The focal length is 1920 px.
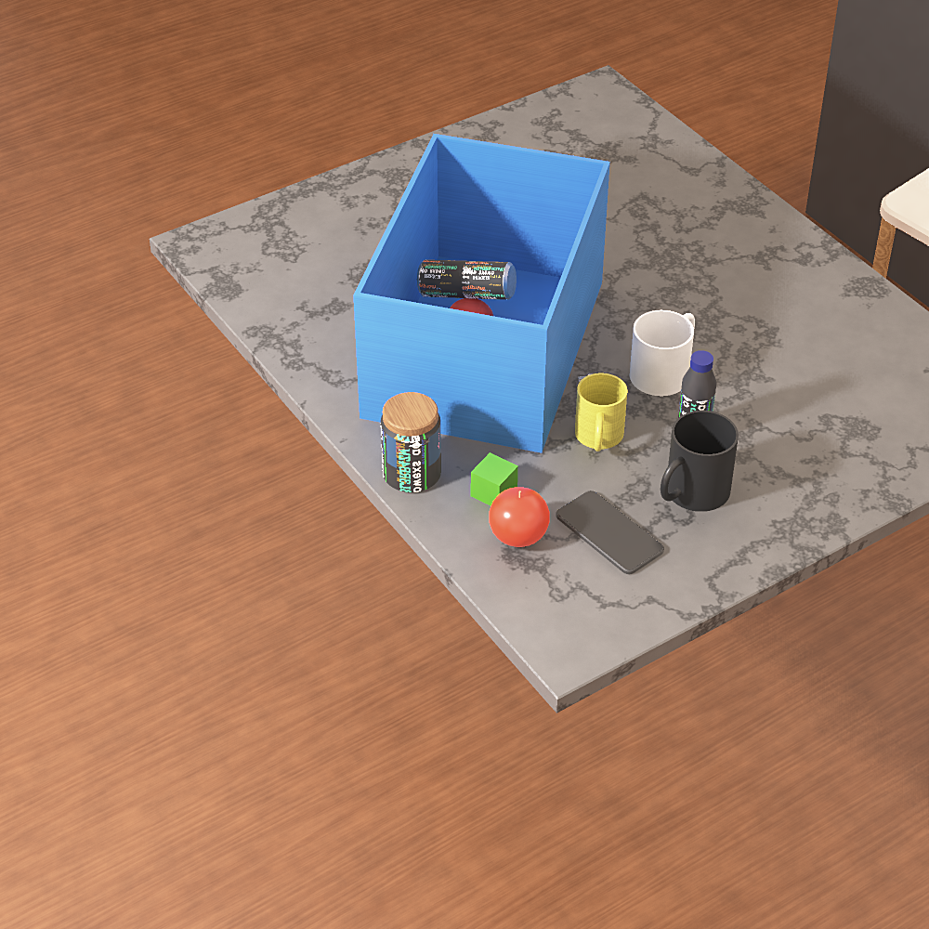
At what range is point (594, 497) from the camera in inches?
100.01

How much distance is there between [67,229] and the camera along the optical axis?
415.6 cm

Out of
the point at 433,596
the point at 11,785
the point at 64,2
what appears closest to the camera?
the point at 11,785

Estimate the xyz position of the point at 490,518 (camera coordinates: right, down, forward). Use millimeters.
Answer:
(34, 70, 2463)

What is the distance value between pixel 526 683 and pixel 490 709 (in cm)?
8.4

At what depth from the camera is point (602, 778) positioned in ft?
10.232

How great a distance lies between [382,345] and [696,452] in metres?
0.441

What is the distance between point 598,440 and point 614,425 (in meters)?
0.048

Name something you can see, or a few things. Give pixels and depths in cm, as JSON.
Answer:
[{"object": "mug", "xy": [661, 351], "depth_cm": 263.8}]

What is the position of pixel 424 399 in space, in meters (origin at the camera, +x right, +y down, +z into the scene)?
(-0.053, -0.084, 2.513)

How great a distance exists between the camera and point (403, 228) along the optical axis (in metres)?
2.672

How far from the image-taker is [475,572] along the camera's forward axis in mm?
2455

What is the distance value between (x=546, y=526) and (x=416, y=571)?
3.294 ft

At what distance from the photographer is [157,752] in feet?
10.348

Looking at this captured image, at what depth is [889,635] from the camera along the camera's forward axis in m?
3.336

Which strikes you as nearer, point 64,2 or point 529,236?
point 529,236

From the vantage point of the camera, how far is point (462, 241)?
9.456 ft

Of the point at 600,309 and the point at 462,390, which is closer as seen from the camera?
the point at 462,390
